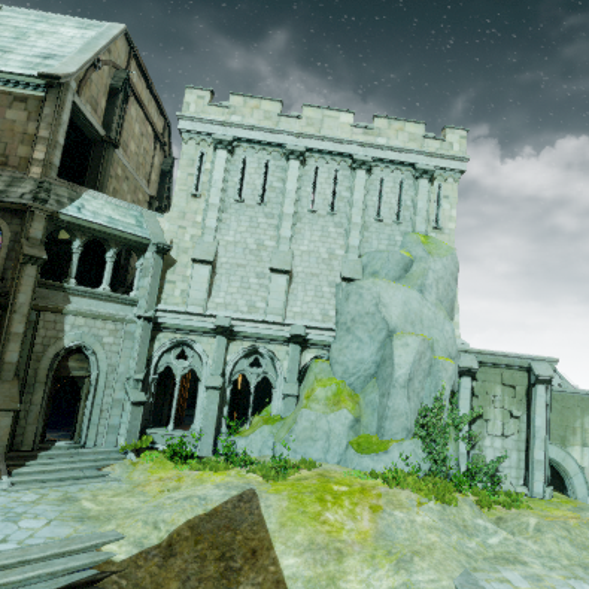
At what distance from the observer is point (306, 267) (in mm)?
21870

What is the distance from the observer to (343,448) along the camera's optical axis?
18.5 metres

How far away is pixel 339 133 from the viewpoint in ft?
75.1

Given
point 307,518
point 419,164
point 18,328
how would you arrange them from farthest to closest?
point 419,164 → point 18,328 → point 307,518

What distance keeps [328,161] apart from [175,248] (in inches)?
326

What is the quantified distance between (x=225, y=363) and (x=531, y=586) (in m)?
13.7

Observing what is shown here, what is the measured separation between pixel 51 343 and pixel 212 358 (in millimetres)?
6093

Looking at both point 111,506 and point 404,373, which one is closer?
point 111,506

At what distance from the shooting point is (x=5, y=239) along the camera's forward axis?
59.2 ft

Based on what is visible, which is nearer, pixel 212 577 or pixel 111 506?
pixel 212 577

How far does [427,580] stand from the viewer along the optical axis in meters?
11.2

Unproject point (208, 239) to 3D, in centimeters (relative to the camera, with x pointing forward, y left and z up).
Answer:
(2193, 381, 251)

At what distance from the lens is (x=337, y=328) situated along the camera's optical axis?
20927 millimetres

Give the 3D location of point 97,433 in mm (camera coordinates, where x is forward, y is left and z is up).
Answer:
(19582, 7659, -5451)

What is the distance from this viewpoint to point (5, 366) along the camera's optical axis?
1705cm

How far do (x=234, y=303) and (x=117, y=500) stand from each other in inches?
353

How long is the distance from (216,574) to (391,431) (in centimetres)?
881

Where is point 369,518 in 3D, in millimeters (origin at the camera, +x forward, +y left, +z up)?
(13682, -2195, -6433)

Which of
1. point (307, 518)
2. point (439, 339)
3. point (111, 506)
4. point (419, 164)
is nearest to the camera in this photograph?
point (307, 518)

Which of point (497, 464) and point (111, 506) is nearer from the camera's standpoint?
point (111, 506)

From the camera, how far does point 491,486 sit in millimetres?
19776

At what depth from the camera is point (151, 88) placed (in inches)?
1189

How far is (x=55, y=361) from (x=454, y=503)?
15003 millimetres
